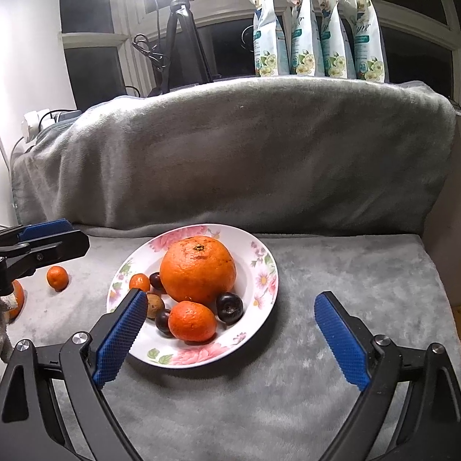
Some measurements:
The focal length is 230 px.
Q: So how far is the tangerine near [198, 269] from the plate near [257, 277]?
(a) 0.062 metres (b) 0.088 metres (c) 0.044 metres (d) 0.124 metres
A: (a) 0.062 metres
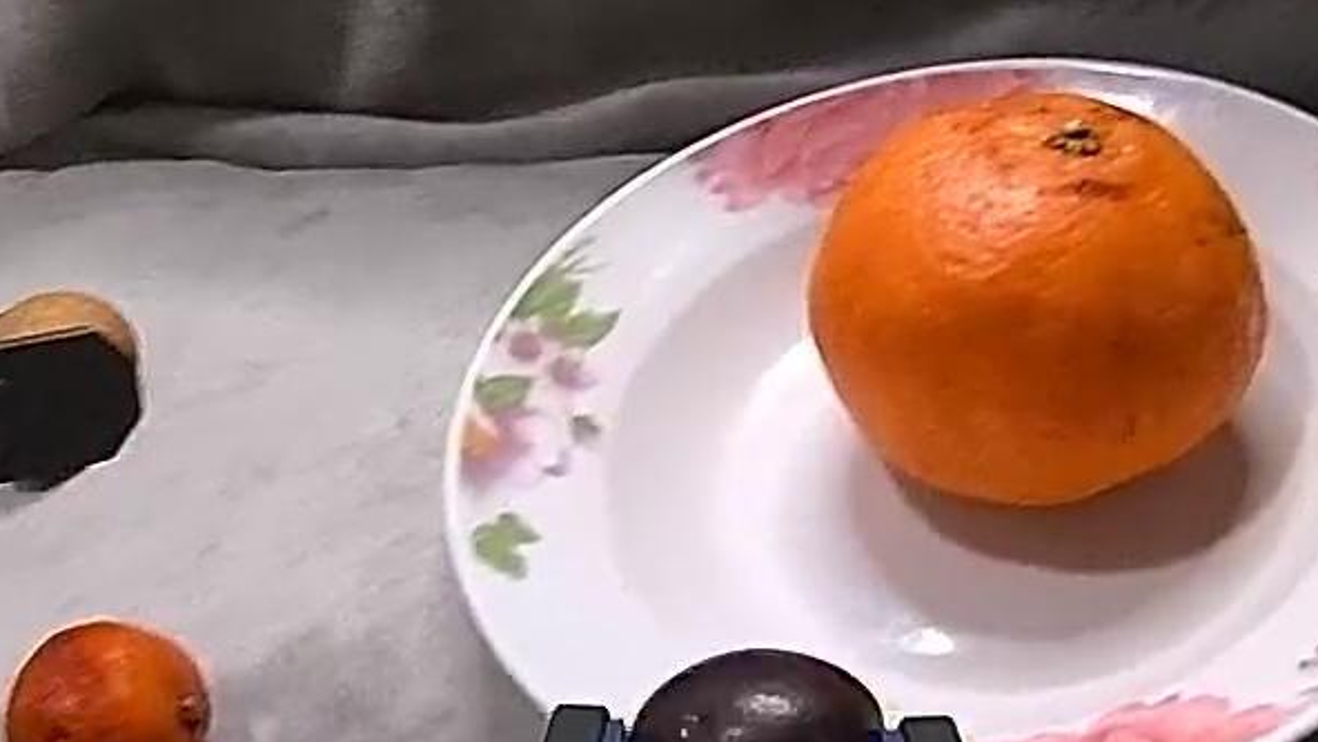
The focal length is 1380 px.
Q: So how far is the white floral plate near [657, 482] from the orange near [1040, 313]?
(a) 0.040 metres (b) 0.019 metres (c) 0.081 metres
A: (c) 0.081 metres
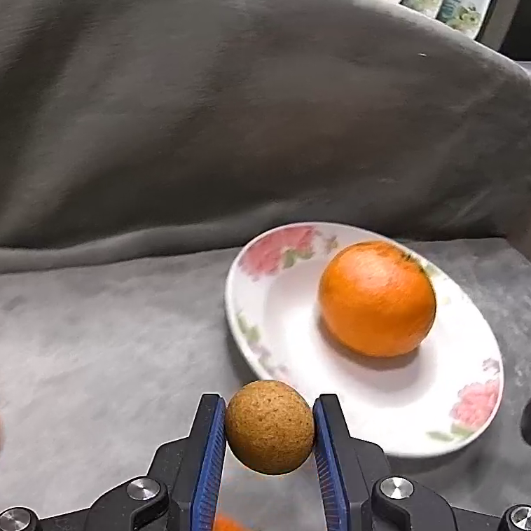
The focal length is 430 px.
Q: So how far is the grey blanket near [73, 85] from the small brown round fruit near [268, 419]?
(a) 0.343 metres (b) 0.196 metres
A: (b) 0.196 metres
